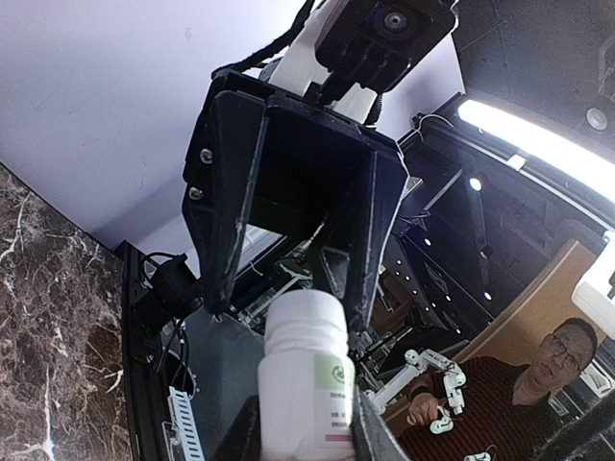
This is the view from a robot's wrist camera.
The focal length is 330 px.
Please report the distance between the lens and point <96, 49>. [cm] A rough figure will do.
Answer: Roughly 44 centimeters.
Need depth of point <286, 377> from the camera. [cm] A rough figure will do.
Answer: Roughly 8 centimeters.
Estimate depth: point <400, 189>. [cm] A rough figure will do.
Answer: Roughly 14 centimeters.
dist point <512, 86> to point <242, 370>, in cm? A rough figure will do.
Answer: Roughly 289 centimeters.
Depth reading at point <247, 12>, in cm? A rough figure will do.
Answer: Roughly 52 centimeters.
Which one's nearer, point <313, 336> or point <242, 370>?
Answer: Point <313, 336>.
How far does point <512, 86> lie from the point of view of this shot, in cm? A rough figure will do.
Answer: Roughly 220 centimeters.
